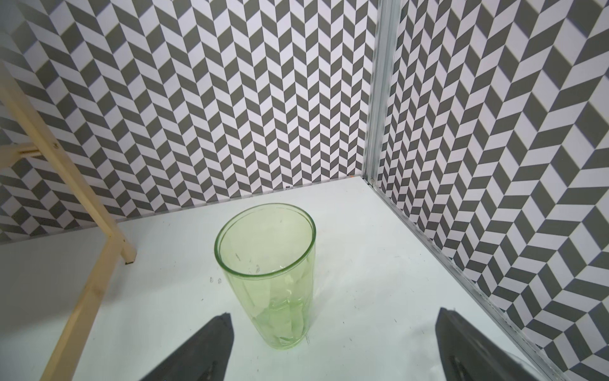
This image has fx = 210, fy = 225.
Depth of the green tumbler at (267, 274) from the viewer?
14.6cm
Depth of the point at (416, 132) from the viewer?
42.3cm
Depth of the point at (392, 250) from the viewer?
35.9cm
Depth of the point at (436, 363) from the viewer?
22.9cm
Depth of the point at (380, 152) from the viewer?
55.0cm
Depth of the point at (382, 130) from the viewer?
51.7cm
